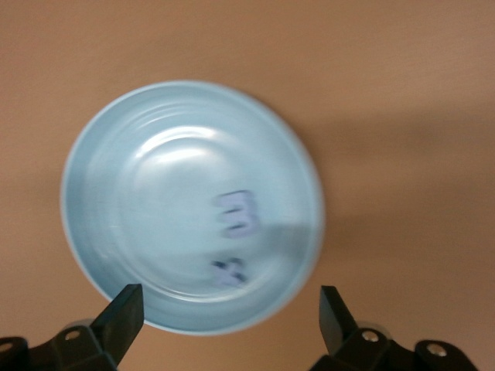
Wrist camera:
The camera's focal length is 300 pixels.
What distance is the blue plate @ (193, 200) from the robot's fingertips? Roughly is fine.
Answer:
10 centimeters
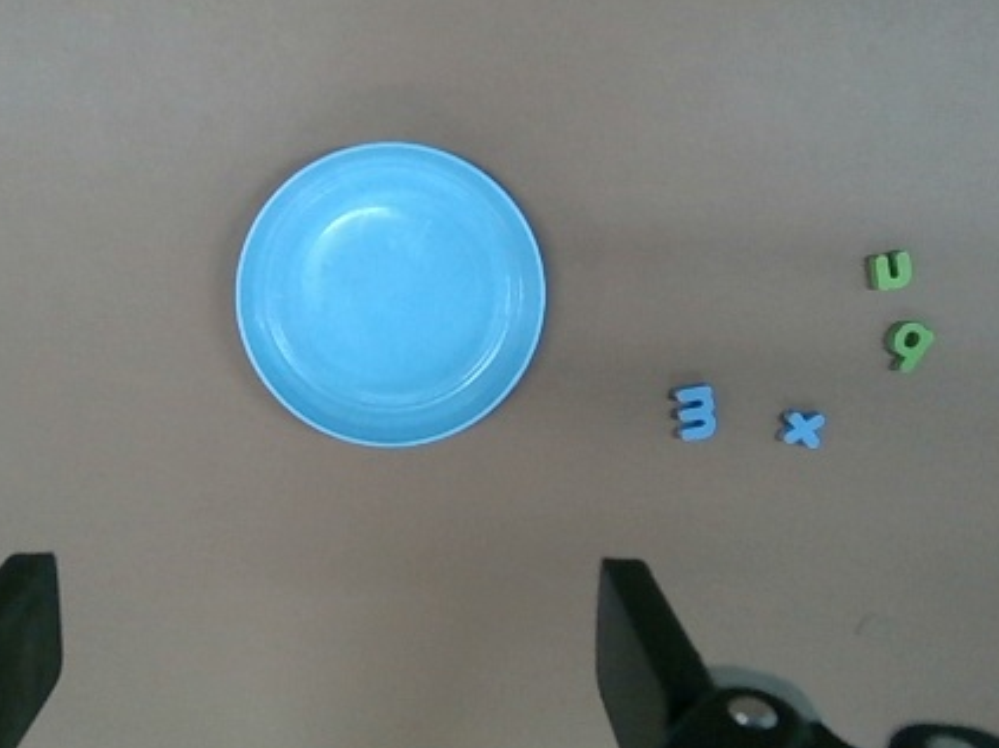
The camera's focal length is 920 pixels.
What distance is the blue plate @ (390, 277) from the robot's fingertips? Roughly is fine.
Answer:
45 centimeters
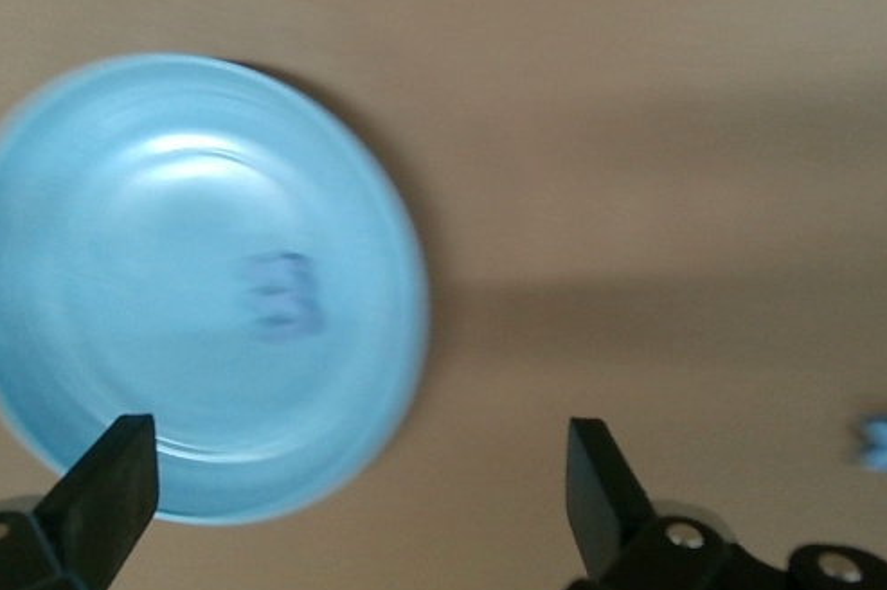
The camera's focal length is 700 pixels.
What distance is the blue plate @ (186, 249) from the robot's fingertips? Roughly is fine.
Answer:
17 centimeters
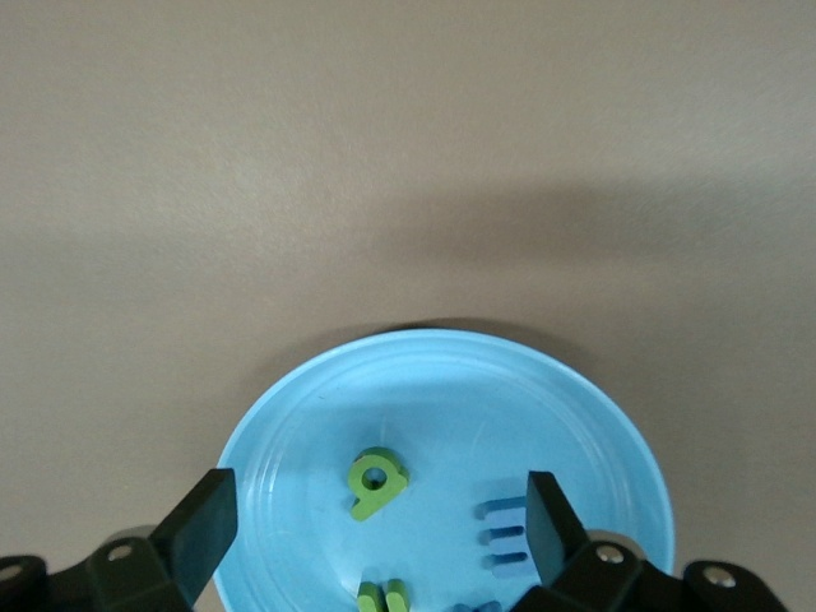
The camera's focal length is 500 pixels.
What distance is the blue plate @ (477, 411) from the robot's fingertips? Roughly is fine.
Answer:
7 centimeters
